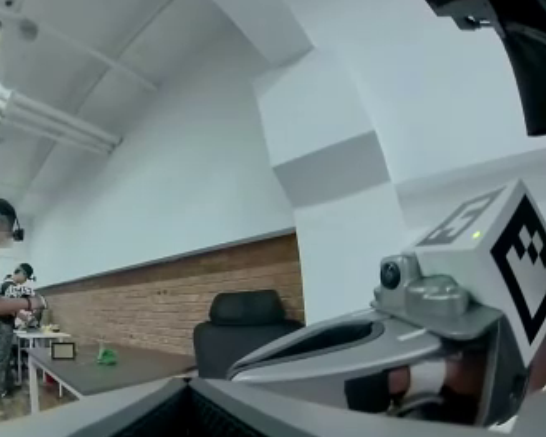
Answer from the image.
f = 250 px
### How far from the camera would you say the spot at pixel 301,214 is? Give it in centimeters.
115.5 centimeters

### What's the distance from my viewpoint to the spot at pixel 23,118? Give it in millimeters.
1541 millimeters

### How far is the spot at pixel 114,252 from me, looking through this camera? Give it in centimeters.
189.0 centimeters

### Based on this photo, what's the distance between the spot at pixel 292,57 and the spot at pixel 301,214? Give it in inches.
29.6 inches

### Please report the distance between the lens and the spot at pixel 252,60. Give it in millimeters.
1628 millimeters

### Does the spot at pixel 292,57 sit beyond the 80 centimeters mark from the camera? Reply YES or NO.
YES

